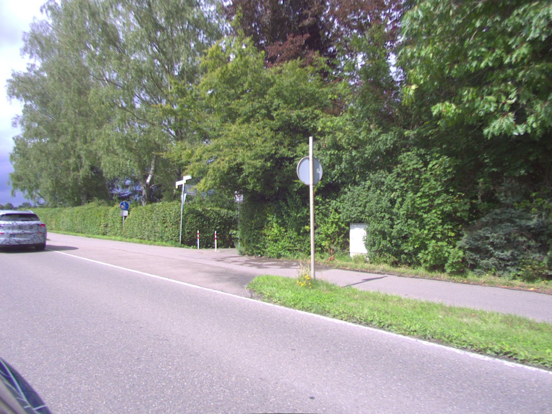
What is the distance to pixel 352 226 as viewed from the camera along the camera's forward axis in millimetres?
12346

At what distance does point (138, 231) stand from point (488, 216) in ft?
62.1

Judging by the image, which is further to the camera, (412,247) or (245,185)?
(245,185)

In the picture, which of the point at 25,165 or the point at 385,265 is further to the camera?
the point at 25,165

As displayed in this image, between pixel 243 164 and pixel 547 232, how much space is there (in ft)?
30.5

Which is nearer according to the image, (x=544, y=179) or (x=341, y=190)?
(x=544, y=179)

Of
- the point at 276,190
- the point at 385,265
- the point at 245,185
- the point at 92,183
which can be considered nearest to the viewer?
the point at 385,265

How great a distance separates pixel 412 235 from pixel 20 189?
4666 cm

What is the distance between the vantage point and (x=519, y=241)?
8262 mm

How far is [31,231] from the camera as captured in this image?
1237 cm

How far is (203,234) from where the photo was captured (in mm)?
19952

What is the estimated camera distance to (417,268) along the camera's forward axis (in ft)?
32.8

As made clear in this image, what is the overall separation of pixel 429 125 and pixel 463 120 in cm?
367

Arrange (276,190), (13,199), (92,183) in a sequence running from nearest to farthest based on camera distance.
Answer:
1. (276,190)
2. (92,183)
3. (13,199)

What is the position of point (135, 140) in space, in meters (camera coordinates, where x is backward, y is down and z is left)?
(-20.91, -3.89, 8.44)

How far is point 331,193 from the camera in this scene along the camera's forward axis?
1221 centimetres

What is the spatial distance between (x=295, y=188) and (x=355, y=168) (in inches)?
87.9

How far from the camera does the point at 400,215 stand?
1017 cm

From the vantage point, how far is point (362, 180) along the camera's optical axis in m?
10.8

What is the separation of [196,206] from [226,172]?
33.6ft

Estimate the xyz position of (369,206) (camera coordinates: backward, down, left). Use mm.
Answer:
(-10245, -24, -2811)

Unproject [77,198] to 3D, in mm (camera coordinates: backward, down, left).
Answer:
(-37572, -850, 21336)

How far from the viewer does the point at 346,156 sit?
10.6 metres
